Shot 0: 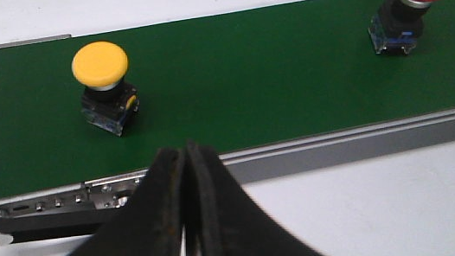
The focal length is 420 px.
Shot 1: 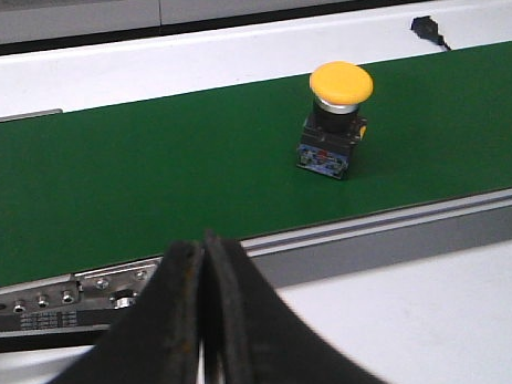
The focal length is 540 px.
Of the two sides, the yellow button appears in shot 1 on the right.
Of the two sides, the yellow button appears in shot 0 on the left.
